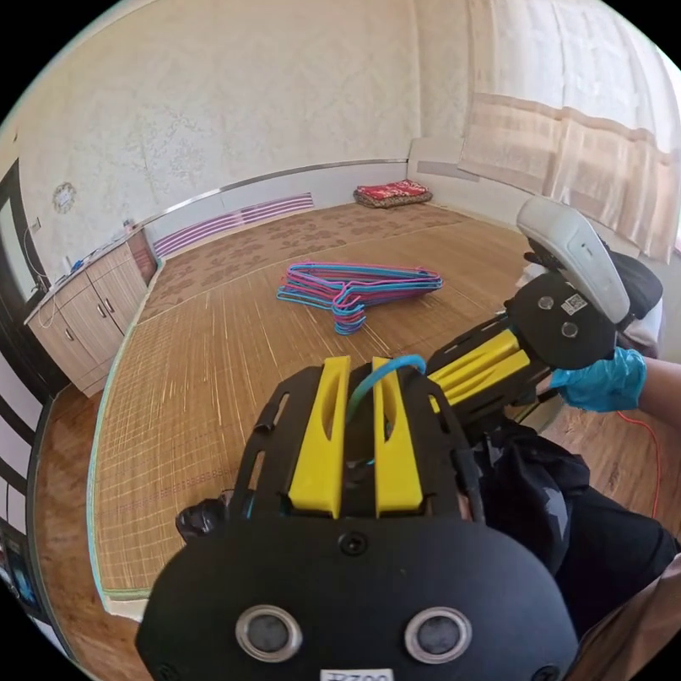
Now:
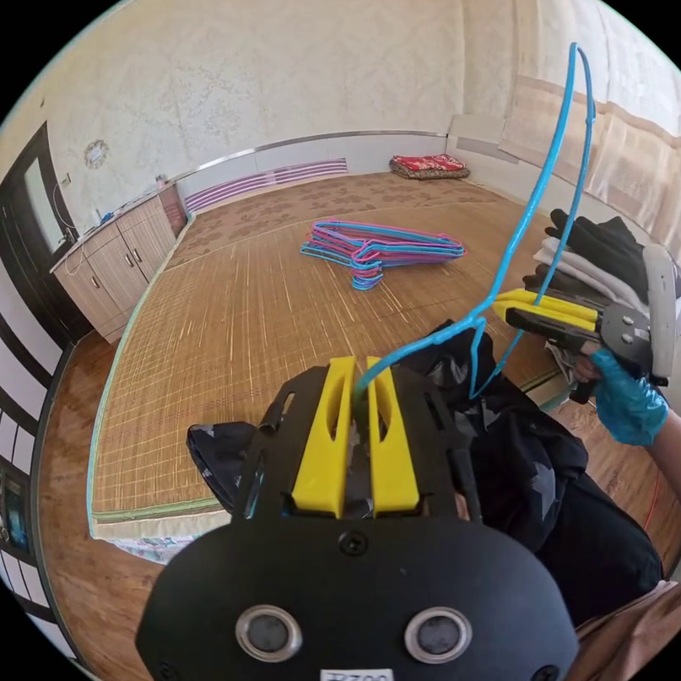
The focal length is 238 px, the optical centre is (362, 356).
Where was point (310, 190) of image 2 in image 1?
[279, 228]
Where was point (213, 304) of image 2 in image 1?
[193, 361]
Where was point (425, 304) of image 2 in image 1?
[412, 342]
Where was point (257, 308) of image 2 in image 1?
[240, 364]
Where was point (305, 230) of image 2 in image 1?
[279, 273]
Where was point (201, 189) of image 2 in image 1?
[169, 233]
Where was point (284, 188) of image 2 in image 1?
[252, 228]
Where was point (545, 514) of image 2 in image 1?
[563, 534]
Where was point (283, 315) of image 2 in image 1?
[268, 370]
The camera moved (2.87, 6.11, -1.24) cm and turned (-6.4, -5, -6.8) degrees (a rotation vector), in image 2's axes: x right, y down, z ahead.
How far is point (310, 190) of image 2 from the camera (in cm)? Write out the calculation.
In image 1: (279, 228)
Lens distortion: too large to triangulate
Depth by eye ≈ 174.5 cm
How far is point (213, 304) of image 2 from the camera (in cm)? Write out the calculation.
In image 1: (193, 361)
Lens distortion: too large to triangulate
Depth by eye ≈ 77.6 cm
